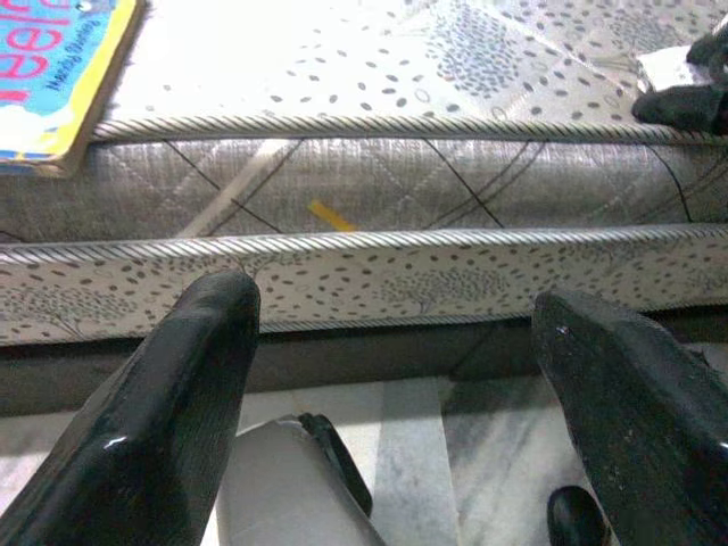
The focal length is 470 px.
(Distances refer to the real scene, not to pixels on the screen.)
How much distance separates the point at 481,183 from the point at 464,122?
3.6 cm

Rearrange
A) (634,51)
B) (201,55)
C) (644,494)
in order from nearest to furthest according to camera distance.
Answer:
(644,494) < (201,55) < (634,51)

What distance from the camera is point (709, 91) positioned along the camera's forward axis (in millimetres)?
264

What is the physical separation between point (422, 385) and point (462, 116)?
0.428m

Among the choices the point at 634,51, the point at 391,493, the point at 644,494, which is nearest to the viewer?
the point at 644,494

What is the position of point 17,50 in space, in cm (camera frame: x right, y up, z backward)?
(-17.6, 11.4, -23.1)

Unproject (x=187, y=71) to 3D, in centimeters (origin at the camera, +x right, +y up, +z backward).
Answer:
(-10.0, 11.3, -25.2)

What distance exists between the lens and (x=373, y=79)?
266 mm

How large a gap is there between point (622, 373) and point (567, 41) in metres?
0.310

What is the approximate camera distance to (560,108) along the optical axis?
271mm

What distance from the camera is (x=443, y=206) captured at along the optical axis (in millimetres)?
274

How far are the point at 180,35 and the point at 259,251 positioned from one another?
13.5cm

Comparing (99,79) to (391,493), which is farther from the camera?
(391,493)

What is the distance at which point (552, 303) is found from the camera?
0.093 m

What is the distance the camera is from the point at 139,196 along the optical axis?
0.242 metres

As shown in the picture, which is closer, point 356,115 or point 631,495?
point 631,495

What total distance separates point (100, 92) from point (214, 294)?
0.671 ft

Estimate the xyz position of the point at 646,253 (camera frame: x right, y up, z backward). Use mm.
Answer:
(202, 17, -332)

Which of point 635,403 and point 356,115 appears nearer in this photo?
point 635,403

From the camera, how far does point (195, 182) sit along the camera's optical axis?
0.244 m

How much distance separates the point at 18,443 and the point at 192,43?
0.506 m

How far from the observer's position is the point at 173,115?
9.17 inches

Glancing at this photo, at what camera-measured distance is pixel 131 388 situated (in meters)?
0.060
